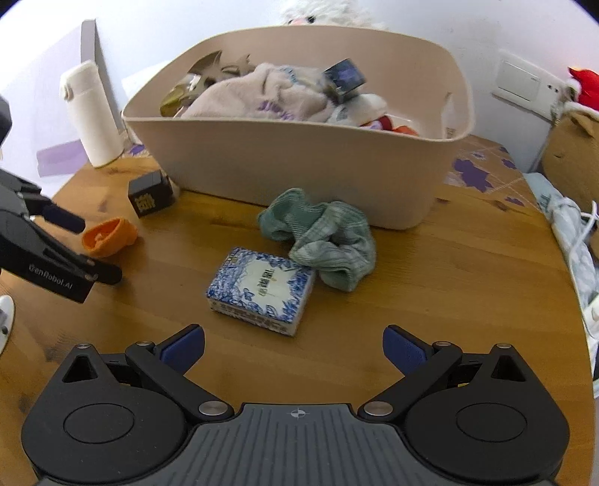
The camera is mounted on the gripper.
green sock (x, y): <325, 239>
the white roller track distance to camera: Can't see any white roller track.
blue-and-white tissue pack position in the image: <261, 288>
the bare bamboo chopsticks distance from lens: Not in the image.
